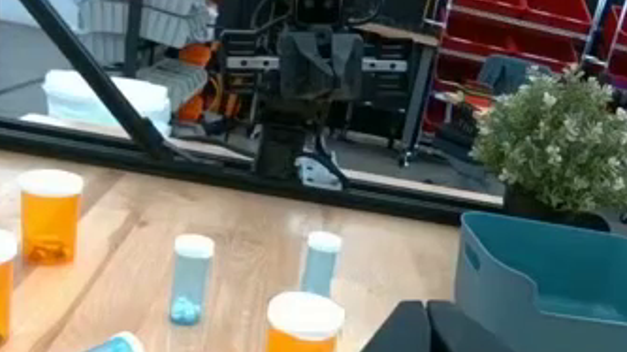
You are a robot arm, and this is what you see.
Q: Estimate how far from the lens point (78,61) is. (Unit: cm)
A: 70.6 cm from the camera.
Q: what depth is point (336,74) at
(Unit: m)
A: 0.511 m or so.
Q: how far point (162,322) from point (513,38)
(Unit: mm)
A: roughly 4290 mm
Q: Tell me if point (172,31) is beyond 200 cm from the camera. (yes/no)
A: Yes
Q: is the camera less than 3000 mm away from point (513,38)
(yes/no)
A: No
